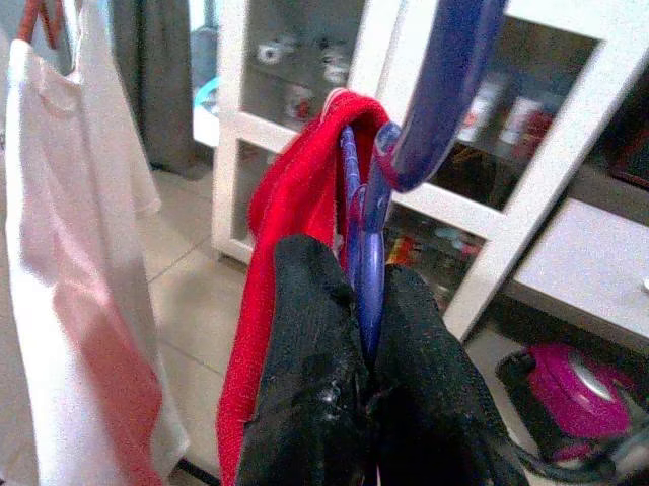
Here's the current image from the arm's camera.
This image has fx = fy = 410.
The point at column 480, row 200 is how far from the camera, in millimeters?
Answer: 780 mm
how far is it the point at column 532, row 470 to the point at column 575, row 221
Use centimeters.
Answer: 52.7 cm
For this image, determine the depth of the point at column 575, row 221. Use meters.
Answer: 0.699 m
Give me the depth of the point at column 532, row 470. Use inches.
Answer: 33.1 in
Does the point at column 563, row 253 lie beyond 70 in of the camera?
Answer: No
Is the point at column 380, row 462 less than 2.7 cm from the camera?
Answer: No
